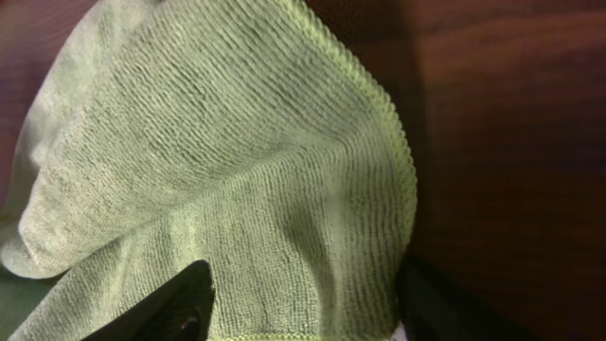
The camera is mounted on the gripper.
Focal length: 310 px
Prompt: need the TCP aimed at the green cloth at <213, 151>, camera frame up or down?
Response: Up.

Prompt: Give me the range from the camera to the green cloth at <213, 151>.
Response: 0.104 metres.

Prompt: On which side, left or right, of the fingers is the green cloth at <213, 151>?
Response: Left.

